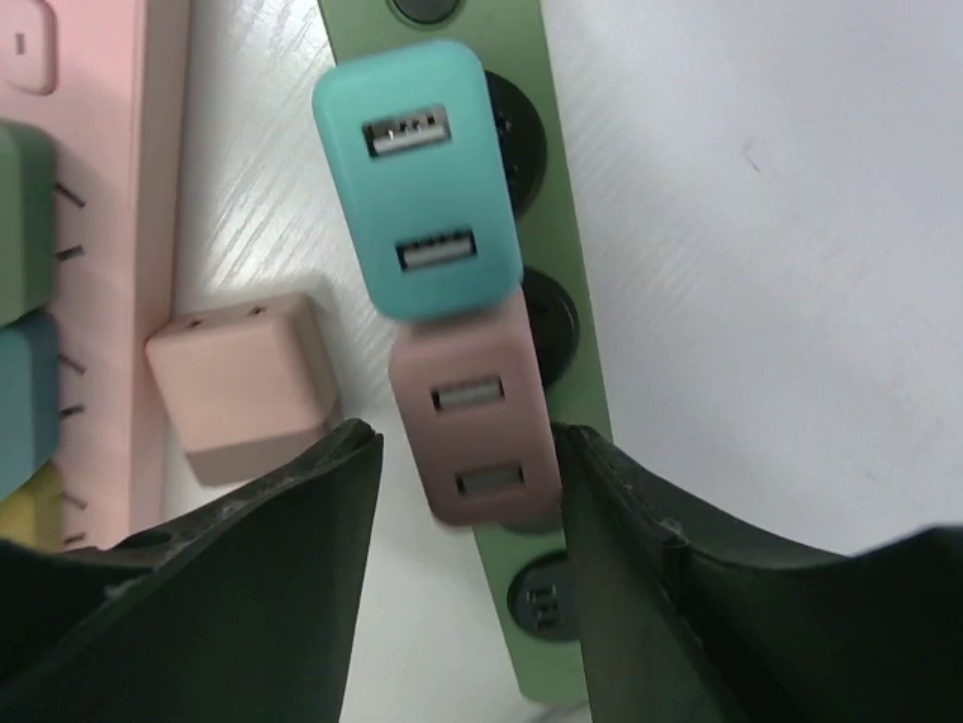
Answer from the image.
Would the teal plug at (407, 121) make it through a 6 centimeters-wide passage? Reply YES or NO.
YES

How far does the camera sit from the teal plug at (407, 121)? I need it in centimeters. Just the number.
8.7

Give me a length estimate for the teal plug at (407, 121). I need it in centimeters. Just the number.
4.0

